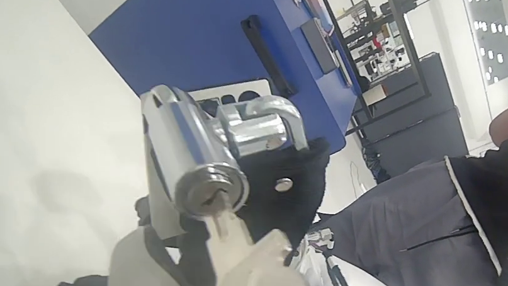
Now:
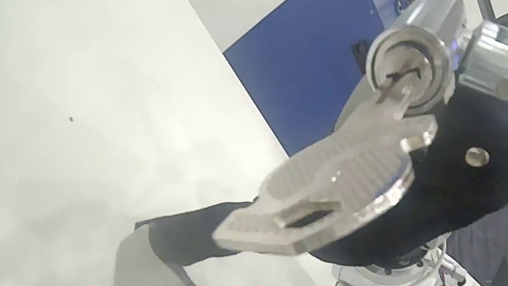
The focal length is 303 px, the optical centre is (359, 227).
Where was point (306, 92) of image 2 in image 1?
[197, 72]
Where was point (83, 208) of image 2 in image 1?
out of view
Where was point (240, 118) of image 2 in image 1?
[115, 104]
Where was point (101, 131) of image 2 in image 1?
out of view
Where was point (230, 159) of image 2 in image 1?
[105, 151]
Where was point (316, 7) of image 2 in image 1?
out of view
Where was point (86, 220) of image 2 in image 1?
out of view
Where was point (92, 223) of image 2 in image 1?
out of view
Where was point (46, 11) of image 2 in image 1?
out of view
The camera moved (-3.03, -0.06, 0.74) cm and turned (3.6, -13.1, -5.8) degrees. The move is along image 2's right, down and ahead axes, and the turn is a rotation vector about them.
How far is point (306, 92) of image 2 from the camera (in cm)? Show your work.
Match in image 1: (197, 72)
Lens distortion: too large to triangulate
Depth ~ 59.1 cm
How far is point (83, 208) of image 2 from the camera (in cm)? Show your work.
Match in image 1: out of view, so can't triangulate
Depth ~ 22.5 cm
